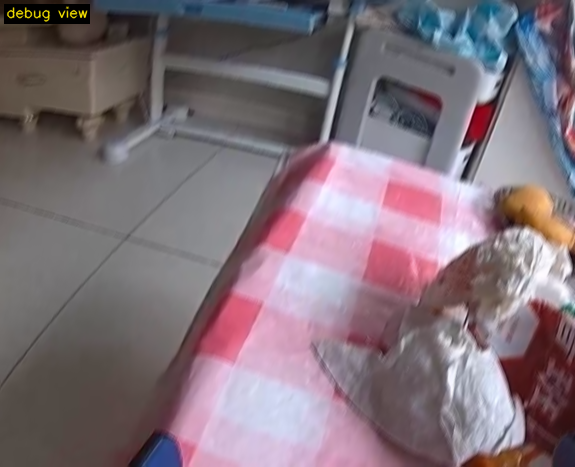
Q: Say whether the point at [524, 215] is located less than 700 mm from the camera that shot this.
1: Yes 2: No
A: 1
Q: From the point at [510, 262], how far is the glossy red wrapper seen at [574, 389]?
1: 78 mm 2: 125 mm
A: 1
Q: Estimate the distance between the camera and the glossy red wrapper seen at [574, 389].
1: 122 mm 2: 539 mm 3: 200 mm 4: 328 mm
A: 3
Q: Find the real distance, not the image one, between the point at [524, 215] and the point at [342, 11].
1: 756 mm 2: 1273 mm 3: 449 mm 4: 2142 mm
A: 1
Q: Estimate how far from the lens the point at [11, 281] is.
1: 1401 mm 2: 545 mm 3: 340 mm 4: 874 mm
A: 4
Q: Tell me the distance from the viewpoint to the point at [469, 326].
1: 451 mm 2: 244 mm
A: 2
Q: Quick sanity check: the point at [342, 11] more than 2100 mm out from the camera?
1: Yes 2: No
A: 2
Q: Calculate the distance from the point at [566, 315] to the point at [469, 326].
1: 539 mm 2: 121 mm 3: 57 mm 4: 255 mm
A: 3
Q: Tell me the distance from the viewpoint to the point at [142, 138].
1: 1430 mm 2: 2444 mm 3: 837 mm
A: 1
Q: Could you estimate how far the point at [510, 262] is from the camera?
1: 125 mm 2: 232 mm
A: 2
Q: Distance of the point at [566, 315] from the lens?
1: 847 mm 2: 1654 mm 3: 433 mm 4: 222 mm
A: 4
